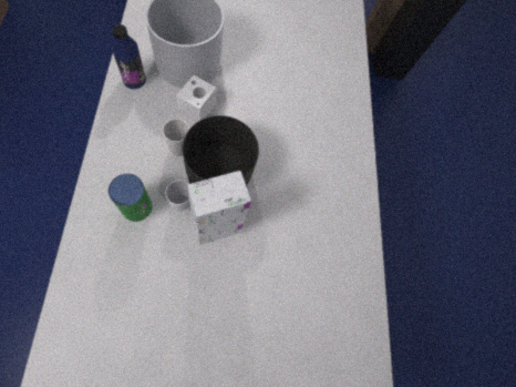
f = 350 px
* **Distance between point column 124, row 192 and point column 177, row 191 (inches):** 5.4
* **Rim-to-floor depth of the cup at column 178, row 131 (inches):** 3.3
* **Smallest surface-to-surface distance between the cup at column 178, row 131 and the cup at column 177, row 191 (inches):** 3.3
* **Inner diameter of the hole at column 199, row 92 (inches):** 1.3
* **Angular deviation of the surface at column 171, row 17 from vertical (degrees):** 1
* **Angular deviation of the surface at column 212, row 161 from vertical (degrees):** 90
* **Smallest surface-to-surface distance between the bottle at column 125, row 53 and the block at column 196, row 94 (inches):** 4.7
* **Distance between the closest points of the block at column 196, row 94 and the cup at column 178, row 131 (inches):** 2.1
